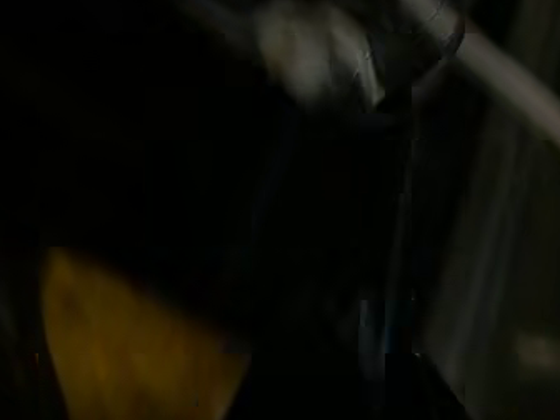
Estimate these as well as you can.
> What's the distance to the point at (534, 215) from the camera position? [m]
0.374 meters.
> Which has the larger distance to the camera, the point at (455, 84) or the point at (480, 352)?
The point at (455, 84).
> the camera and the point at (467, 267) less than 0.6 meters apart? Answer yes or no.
Yes.
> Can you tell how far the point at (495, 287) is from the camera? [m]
0.353 meters.
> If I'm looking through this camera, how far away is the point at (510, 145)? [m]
0.382 meters.
